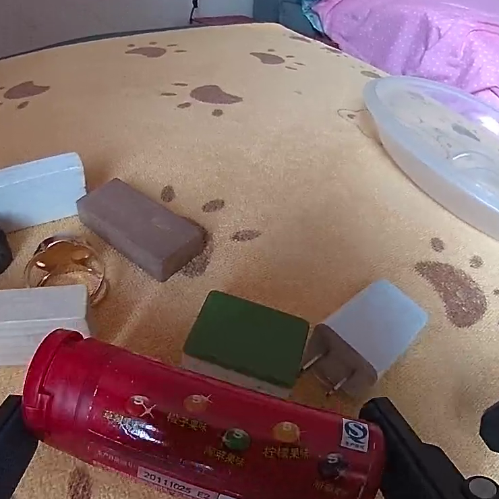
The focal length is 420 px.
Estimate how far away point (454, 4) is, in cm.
94.9
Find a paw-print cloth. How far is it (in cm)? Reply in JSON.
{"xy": [128, 128], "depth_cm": 26.8}
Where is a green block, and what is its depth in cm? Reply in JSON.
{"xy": [246, 341], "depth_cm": 13.9}
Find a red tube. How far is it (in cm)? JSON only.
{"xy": [201, 445], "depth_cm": 8.7}
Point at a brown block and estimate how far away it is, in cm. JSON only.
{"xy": [141, 227], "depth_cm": 18.1}
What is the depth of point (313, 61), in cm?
41.1
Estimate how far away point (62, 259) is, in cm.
17.1
